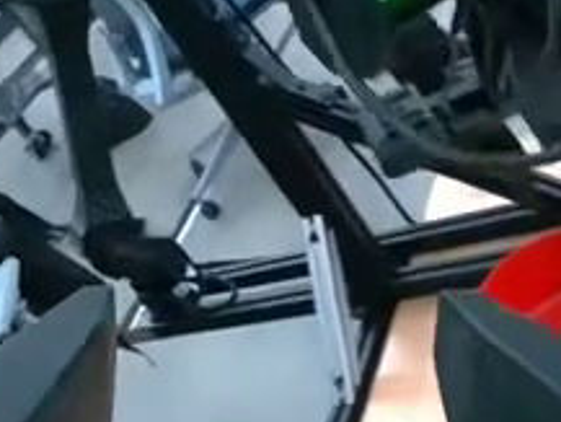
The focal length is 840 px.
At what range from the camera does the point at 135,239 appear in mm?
841

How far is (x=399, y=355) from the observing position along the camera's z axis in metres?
0.682

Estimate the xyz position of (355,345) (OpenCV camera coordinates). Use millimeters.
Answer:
(60, 110, 704)

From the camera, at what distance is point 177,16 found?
610mm

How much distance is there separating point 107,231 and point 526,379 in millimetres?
764

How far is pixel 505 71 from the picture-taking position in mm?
388

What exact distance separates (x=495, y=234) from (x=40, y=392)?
670 millimetres

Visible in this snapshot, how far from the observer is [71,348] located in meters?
0.084

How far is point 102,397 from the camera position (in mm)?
95

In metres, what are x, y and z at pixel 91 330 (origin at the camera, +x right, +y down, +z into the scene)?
(-0.020, 0.013, 0.090)

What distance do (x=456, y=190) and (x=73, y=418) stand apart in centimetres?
72.8

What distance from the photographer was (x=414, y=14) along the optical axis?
0.355 metres

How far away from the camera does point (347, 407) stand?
666 millimetres

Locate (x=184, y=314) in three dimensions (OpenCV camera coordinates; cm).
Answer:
(-10.2, 10.8, 88.2)

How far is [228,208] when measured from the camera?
2821 mm

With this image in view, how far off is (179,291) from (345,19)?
0.586 meters
